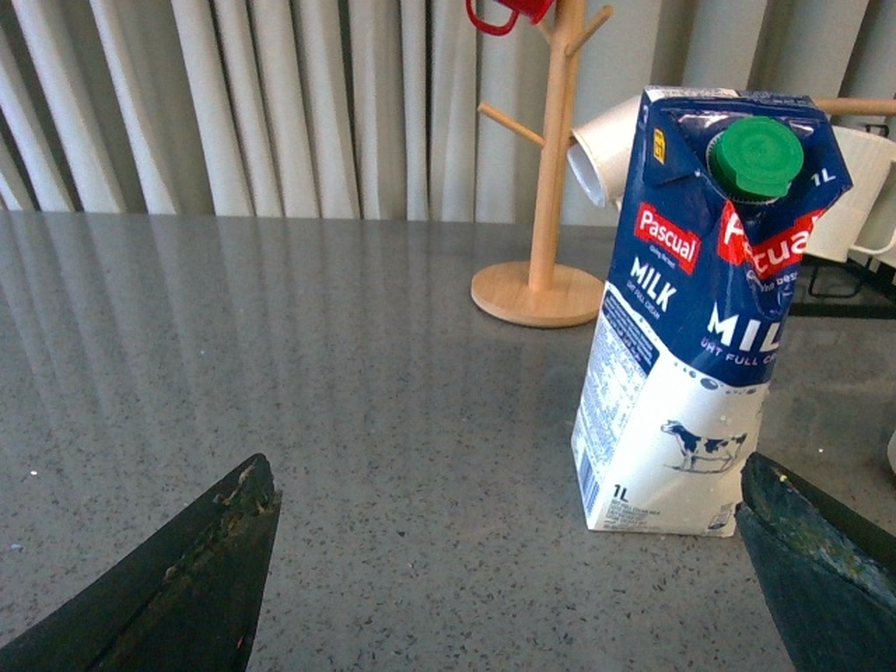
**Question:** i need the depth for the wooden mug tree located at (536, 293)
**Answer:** 501 millimeters

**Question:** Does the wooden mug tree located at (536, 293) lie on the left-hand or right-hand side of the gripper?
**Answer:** right

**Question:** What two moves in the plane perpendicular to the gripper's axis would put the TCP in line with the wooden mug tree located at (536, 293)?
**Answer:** 72 millimeters to the right and 142 millimeters down

